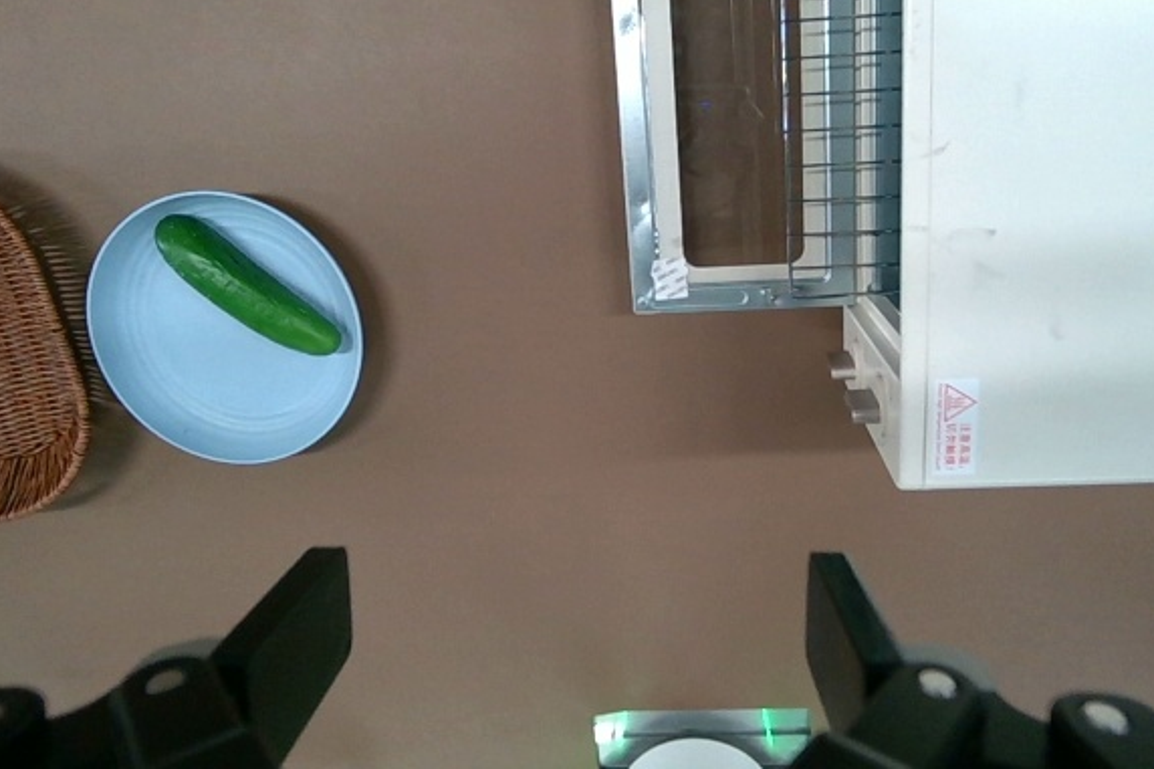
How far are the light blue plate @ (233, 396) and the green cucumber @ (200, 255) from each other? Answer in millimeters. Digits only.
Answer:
131
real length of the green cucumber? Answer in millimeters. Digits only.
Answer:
160
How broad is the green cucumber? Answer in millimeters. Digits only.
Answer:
40
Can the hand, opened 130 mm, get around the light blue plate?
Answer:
No
